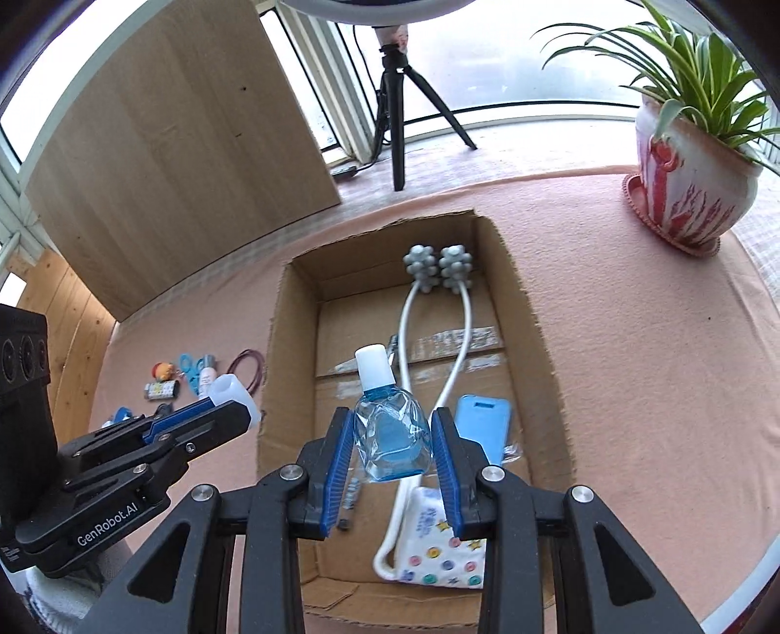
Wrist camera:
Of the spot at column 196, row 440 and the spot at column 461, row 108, the spot at column 196, row 440 is higher.
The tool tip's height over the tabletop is 8 centimeters.
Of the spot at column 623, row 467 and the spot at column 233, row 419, the spot at column 623, row 467 is lower.
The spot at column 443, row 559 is 5 centimeters above the tabletop.
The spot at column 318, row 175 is 5 centimeters above the tabletop.
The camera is 21 centimeters above the tabletop.
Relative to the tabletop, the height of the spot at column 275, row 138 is 12 centimeters.
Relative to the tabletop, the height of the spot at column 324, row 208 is 0 centimeters.
